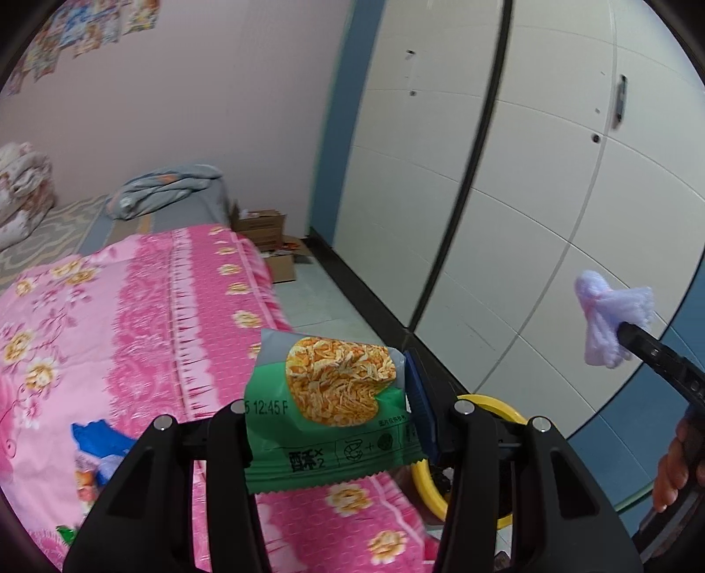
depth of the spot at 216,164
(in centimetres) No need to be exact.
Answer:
133 centimetres
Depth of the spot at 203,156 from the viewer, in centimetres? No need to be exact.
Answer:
126 centimetres
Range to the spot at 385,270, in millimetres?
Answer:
1216 millimetres
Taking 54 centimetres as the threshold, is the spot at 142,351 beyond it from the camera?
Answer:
no
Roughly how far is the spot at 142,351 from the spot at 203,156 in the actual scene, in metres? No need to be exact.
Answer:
1.37 metres
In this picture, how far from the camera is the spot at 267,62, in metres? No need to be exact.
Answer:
1.09 metres
